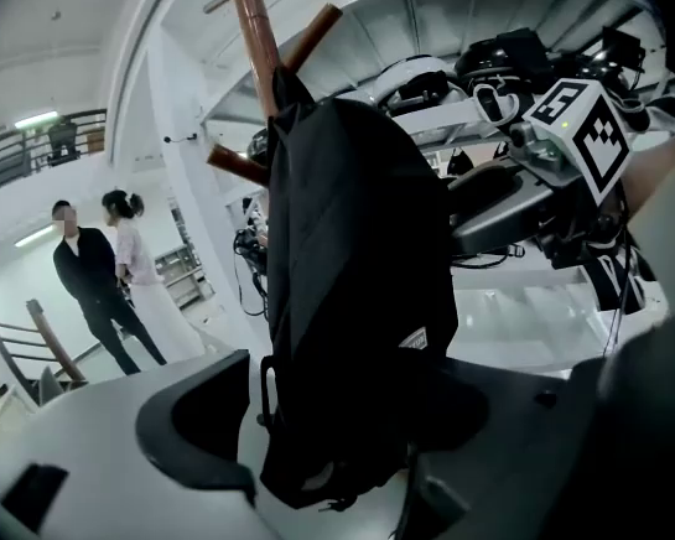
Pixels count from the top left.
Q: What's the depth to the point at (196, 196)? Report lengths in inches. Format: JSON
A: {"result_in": 26.2}
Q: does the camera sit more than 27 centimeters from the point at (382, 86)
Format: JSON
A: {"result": true}
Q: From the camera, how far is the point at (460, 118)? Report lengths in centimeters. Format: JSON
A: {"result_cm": 30.0}
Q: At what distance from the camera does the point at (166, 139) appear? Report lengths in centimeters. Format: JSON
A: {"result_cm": 47.4}
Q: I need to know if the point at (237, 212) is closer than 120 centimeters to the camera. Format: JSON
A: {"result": true}
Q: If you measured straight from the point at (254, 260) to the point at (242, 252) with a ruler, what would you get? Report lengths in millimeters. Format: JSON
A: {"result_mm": 68}
